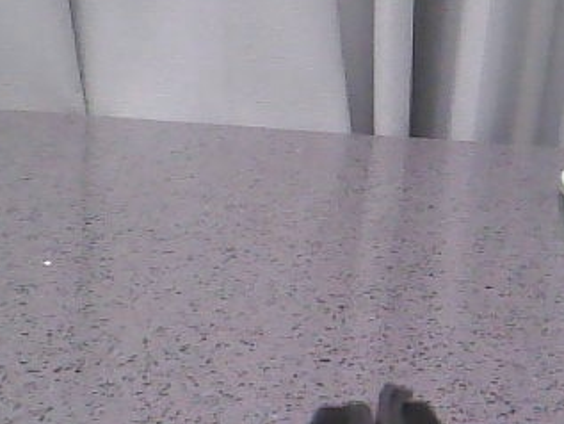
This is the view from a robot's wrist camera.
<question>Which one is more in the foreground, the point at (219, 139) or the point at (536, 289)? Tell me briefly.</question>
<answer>Closer: the point at (536, 289)</answer>
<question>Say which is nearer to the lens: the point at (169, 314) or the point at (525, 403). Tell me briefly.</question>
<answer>It's the point at (525, 403).</answer>
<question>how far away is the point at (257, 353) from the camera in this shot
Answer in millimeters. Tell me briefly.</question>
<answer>Its depth is about 326 mm.</answer>
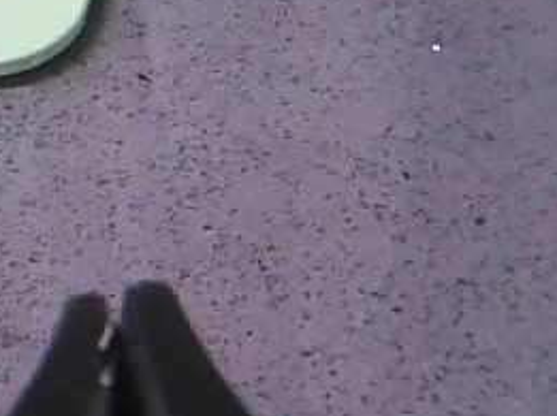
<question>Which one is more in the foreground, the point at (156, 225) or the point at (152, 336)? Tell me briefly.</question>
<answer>Closer: the point at (152, 336)</answer>
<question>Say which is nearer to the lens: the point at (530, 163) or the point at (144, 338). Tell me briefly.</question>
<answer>It's the point at (144, 338).</answer>
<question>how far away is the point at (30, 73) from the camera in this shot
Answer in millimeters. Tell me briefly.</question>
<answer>Its depth is about 377 mm.</answer>
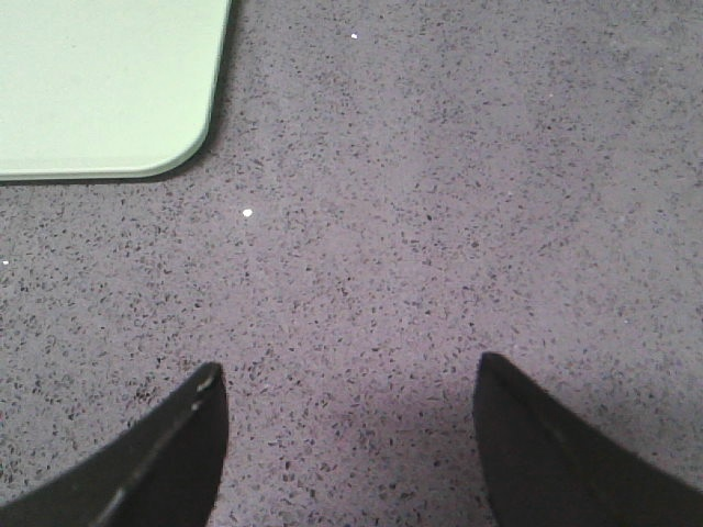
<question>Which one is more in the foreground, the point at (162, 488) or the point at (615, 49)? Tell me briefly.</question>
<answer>Closer: the point at (162, 488)</answer>
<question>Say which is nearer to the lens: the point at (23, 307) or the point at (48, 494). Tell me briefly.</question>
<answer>It's the point at (48, 494).</answer>
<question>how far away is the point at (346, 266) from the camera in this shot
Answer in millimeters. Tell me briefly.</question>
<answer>Its depth is about 264 mm.</answer>
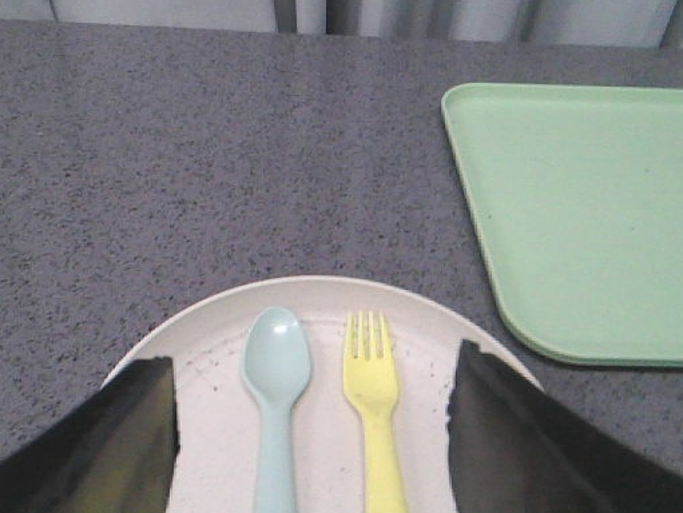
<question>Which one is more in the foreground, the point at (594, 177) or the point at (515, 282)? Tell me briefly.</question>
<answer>Closer: the point at (515, 282)</answer>
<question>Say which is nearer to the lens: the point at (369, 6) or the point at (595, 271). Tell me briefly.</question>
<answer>It's the point at (595, 271).</answer>
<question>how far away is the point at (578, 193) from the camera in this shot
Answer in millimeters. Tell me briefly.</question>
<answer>Its depth is about 433 mm.</answer>
